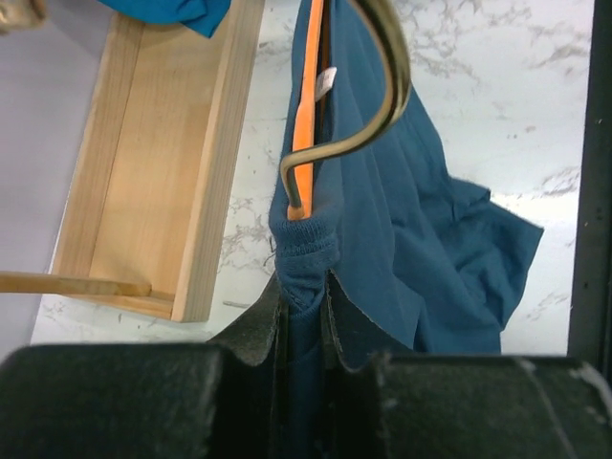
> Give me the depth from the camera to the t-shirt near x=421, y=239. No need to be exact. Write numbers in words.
Twelve inches
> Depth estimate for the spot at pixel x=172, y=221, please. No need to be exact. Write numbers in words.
Twenty inches
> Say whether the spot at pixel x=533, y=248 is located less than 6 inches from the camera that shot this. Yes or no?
No
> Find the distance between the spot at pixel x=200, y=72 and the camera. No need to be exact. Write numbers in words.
Twenty-two inches
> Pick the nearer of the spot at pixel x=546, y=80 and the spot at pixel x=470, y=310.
The spot at pixel x=470, y=310
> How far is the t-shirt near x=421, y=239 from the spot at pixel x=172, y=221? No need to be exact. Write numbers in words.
Fourteen inches
